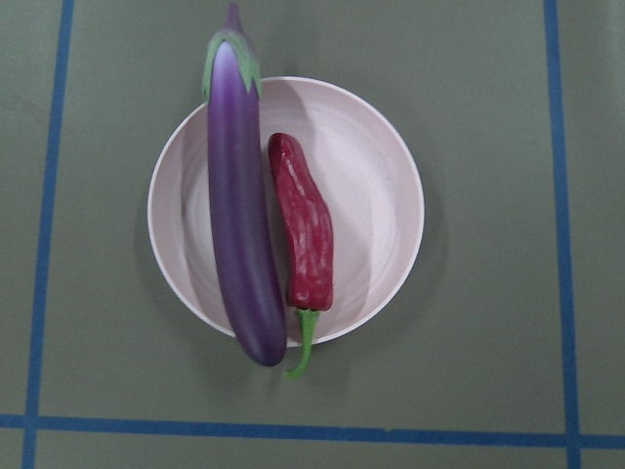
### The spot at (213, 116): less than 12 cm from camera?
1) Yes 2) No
2

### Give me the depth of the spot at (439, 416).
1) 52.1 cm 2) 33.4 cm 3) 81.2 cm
2

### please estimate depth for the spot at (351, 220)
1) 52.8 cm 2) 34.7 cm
2

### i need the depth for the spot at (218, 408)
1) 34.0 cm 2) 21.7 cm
1

